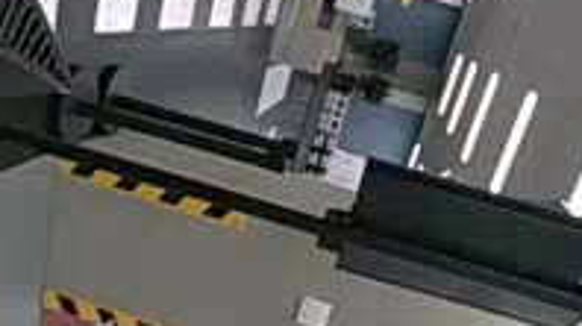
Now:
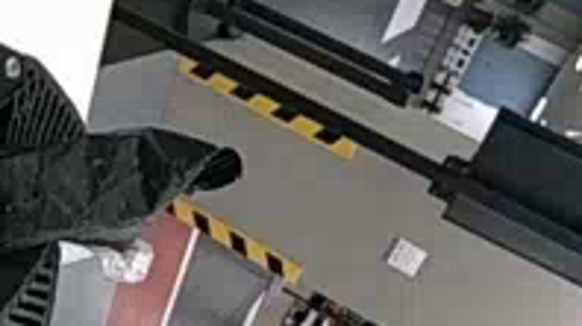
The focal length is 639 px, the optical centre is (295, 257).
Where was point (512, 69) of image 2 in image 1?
[383, 122]
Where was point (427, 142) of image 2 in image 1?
[309, 201]
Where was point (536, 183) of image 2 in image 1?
[412, 221]
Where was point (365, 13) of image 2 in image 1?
[234, 92]
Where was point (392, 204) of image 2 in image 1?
[288, 264]
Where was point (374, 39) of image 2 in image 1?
[248, 115]
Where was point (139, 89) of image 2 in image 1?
[21, 199]
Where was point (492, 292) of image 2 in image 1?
out of view
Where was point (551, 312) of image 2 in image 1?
out of view
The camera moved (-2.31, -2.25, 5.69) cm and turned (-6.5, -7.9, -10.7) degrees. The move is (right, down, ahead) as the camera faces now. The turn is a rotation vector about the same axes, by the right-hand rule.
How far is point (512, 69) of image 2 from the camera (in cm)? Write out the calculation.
Match in image 1: (383, 122)
Lens distortion: small
Without the rotation = (383, 122) rotated by (6.5, 7.9, 10.7) degrees = (511, 67)
Disparity in y = 67 - 69 = -2 px, too small to triangulate
Depth: about 1033.0 cm
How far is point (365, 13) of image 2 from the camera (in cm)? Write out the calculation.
Match in image 1: (234, 92)
Lens distortion: small
Without the rotation = (234, 92) rotated by (6.5, 7.9, 10.7) degrees = (361, 12)
Disparity in x = 361 - 365 = -4 px, too small to triangulate
Depth: about 476.7 cm
